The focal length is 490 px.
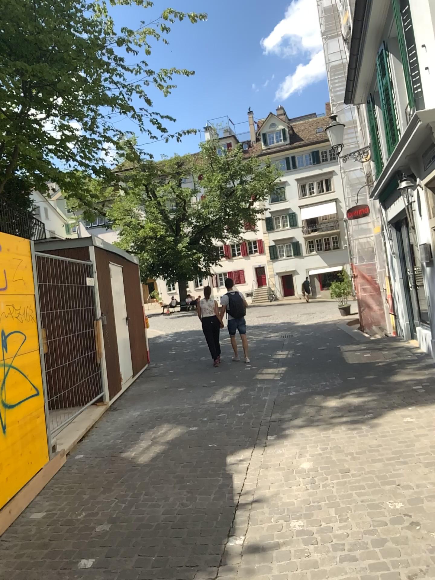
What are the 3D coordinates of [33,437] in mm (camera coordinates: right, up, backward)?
(-1529, -1235, -4039)

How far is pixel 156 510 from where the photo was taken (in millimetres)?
3436

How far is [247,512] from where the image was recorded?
3.20m

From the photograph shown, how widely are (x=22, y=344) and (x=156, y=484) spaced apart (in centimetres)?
155

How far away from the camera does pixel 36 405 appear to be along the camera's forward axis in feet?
13.5

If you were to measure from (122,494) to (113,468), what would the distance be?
0.59 metres

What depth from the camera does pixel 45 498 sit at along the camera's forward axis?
152 inches

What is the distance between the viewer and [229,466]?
4.05 m

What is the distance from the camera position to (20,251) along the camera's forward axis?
13.3 feet

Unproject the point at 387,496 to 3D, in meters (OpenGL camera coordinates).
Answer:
(1.06, -1.31, -3.06)

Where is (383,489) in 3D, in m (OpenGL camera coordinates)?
(1.07, -1.31, -3.17)

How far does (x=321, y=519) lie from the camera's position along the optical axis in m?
2.93

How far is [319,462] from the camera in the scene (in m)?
3.80

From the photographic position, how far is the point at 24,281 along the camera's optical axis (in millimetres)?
4051
